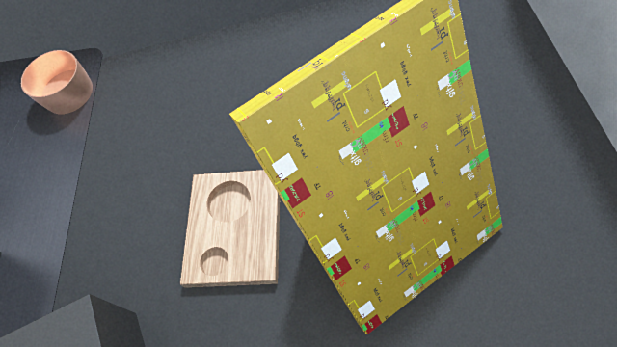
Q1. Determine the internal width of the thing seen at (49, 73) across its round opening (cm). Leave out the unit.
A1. 5

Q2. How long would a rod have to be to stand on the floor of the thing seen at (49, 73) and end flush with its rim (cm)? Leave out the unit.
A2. 3

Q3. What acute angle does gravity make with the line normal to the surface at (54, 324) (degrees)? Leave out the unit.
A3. 0

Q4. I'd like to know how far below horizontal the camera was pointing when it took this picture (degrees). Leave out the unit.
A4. 62

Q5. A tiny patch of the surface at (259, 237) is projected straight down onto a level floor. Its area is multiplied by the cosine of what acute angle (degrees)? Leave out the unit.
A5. 0

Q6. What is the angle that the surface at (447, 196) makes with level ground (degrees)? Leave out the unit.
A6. 65

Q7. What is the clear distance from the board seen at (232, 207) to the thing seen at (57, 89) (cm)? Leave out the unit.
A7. 16

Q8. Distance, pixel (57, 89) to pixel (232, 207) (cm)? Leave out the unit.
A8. 24

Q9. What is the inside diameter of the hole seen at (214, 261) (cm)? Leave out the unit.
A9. 2

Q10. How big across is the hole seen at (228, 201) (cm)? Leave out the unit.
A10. 4

